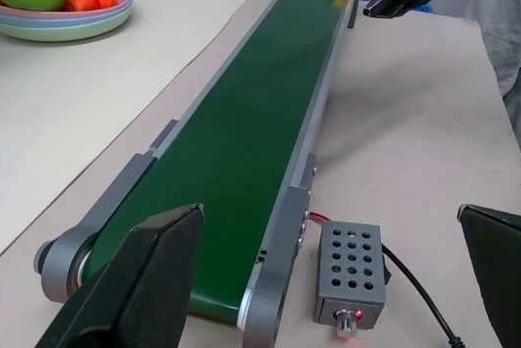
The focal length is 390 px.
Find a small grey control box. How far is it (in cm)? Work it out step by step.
Location: (351, 265)
Edge pixels: (347, 337), (355, 223)
Size in the image = √((355 − 347)² + (337 − 223)²) = 114 px
Physical size ≈ 6.5 cm
Depth = focal length × physical size ÷ size in the image = 390 × 6.5 ÷ 114 = 22.2 cm
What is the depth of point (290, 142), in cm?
24.9
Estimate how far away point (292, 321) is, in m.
0.224
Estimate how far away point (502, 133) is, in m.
0.400
